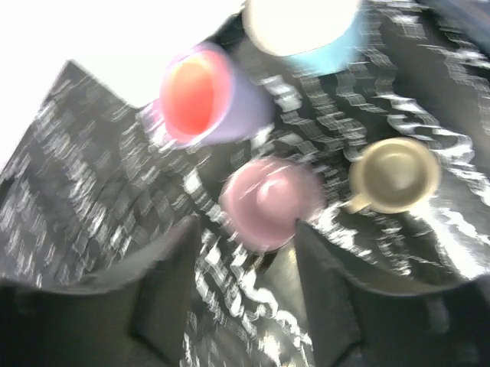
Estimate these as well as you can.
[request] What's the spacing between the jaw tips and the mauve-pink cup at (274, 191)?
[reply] roughly 15.3 cm
